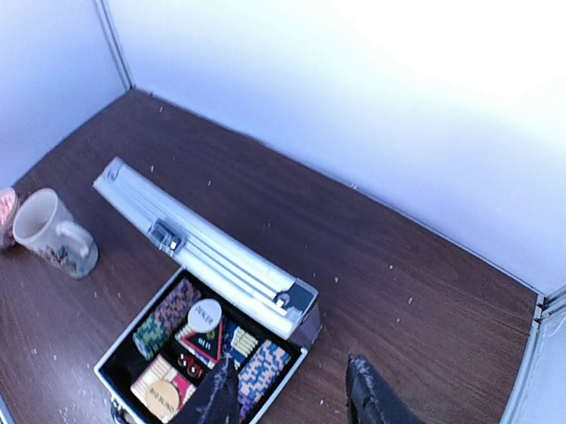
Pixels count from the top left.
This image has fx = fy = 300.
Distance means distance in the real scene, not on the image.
[request] How far would I have to move to get from the spot at pixel (126,18) to the spot at pixel (78,99) in a straight line?
[reply] 274 millimeters.
[request] Measure the straight-line distance from the spot at pixel (307,155) to the spot at pixel (482,366).
[reply] 462 millimeters.
[request] How do the spot at pixel (133,194) and the spot at pixel (307,155) compare, which is closer to the camera?
[reply] The spot at pixel (133,194).
